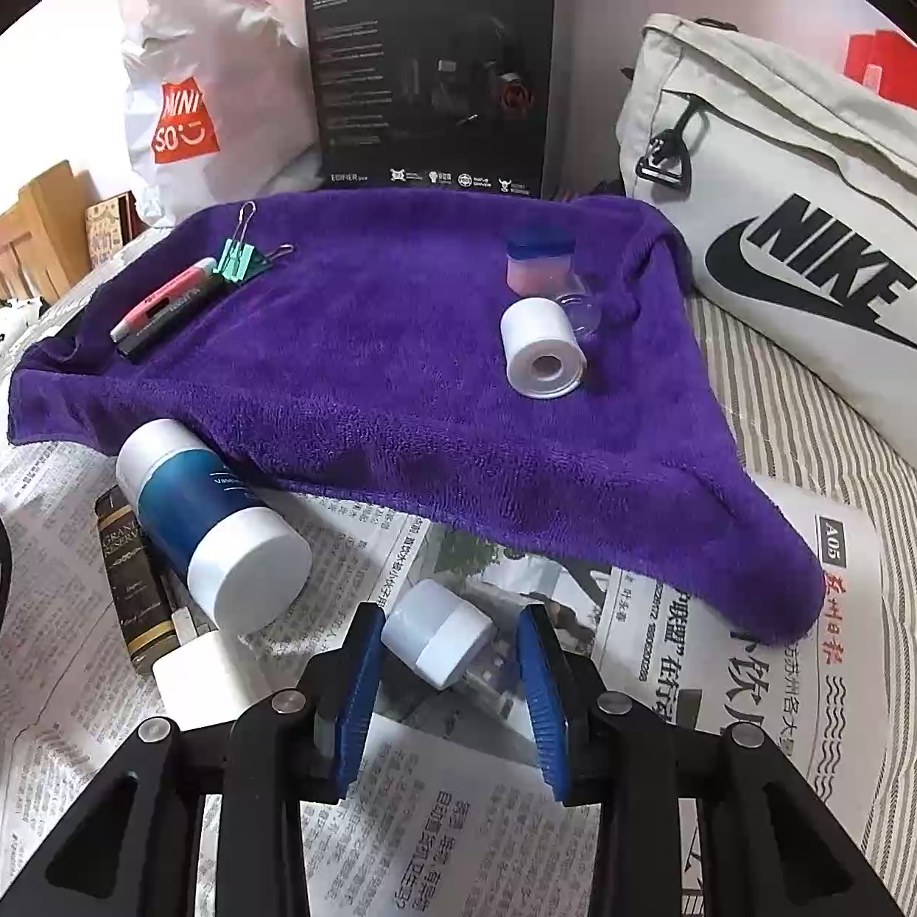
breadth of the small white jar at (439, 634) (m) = 0.024
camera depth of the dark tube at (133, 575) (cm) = 12.4
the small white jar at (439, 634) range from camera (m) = 0.105
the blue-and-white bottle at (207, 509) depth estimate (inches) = 4.4
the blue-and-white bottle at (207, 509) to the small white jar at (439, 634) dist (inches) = 2.8
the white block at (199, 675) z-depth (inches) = 3.6
